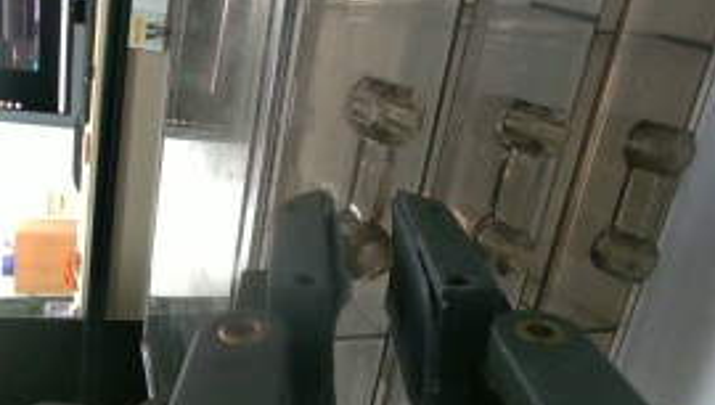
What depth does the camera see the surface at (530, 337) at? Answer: about 2.8 inches
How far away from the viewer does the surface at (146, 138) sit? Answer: about 39.1 inches
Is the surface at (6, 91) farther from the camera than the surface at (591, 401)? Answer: yes
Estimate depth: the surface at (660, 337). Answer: about 6.0 inches
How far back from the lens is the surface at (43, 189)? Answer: about 78.9 inches
